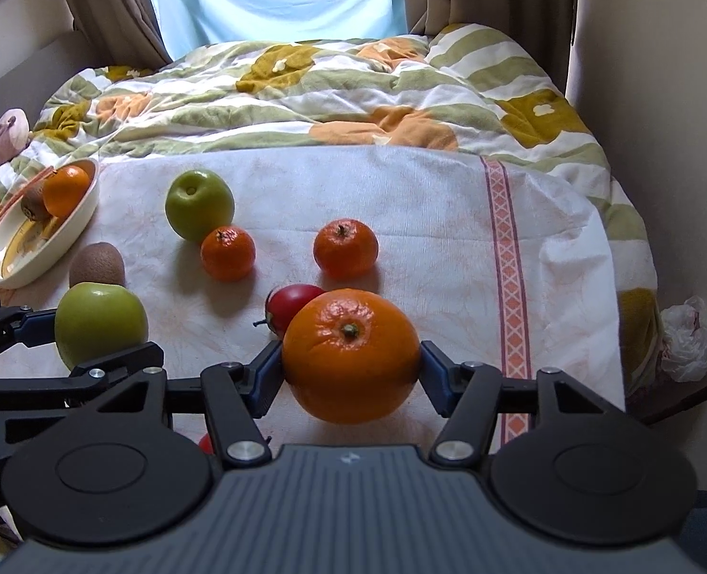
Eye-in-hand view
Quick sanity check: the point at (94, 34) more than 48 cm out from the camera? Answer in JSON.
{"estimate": true}

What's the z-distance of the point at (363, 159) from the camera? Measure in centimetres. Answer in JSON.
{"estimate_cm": 30.2}

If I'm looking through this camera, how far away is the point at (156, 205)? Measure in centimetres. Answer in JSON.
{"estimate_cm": 29.7}

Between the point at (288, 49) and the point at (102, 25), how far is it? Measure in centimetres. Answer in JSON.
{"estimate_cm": 111.4}

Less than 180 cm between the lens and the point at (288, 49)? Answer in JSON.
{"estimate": true}

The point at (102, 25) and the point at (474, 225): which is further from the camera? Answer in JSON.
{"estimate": "point at (102, 25)"}

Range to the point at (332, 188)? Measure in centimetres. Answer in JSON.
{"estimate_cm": 28.2}

